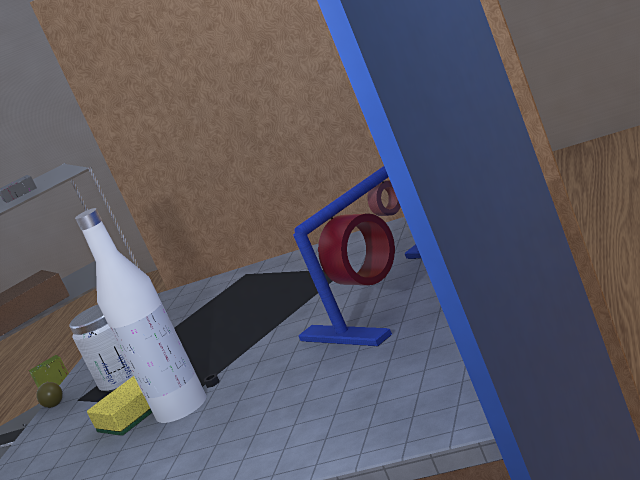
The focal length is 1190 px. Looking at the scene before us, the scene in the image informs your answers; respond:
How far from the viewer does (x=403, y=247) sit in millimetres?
1882

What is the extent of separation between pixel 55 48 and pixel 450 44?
986mm

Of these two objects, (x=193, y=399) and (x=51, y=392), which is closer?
(x=193, y=399)

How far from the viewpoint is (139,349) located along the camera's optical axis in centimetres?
157.4

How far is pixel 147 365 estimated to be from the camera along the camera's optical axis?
158.1 centimetres

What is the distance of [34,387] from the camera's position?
4.779m

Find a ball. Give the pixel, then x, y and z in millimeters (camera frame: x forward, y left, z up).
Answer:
[49, 394], at (1822, 413, -236)

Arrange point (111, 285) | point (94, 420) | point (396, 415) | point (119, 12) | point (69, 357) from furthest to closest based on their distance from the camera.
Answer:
point (69, 357)
point (119, 12)
point (94, 420)
point (111, 285)
point (396, 415)

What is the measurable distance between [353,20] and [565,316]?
0.787m

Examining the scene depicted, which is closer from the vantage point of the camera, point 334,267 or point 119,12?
point 334,267

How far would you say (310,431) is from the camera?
1.418 m

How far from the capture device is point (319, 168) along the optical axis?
2.230 meters

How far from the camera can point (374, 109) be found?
3.663 feet

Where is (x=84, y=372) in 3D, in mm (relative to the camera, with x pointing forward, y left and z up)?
(1937, 382, -215)

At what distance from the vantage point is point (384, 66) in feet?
3.824

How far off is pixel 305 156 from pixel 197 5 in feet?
1.109

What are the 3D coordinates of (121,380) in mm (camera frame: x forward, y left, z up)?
(1788, 297, -210)

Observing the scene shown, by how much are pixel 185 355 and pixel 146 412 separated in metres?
0.110
